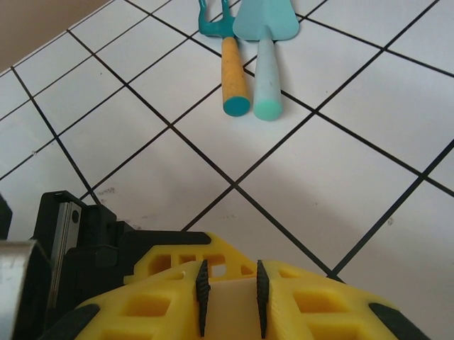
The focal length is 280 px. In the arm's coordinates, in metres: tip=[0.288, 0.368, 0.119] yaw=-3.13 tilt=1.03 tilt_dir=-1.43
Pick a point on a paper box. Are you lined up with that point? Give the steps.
Paper box: pixel (230, 312)
Going straight down, the gripper lands at: (239, 282)
Gap right in the picture ~ -0.003 m
Gap up in the picture ~ -0.010 m
Picture right, in the arm's axes = (cos(yaw), sin(yaw)) = (cos(-3.13), sin(-3.13)) = (-1.000, -0.012)
Picture up, in the arm's axes = (-sin(yaw), cos(yaw)) = (0.012, -1.000)
Move = gap right * picture right + gap up * picture up = -0.003 * (-1.000, -0.012) + (-0.010) * (0.012, -1.000) = (0.003, 0.010) m
Target = tip + move = (0.288, 0.368) + (0.003, 0.010) = (0.291, 0.378) m
Distance to move = sqrt(0.003**2 + 0.010**2) = 0.010 m
Lined up (within 0.02 m)? 0.010 < 0.02, so yes
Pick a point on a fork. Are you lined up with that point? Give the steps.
Fork: pixel (227, 57)
Going straight down, the gripper lands at: (239, 282)
Gap right in the picture ~ -0.018 m
Gap up in the picture ~ 0.234 m
Picture right, in the arm's axes = (cos(yaw), sin(yaw)) = (cos(-3.13), sin(-3.13)) = (-1.000, -0.012)
Picture up, in the arm's axes = (-sin(yaw), cos(yaw)) = (0.012, -1.000)
Move = gap right * picture right + gap up * picture up = -0.018 * (-1.000, -0.012) + 0.234 * (0.012, -1.000) = (0.021, -0.234) m
Target = tip + move = (0.288, 0.368) + (0.021, -0.234) = (0.309, 0.134) m
Distance to move = sqrt(0.021**2 + (-0.234)**2) = 0.235 m
Lined up (within 0.02 m)? 0.235 >= 0.02, so no
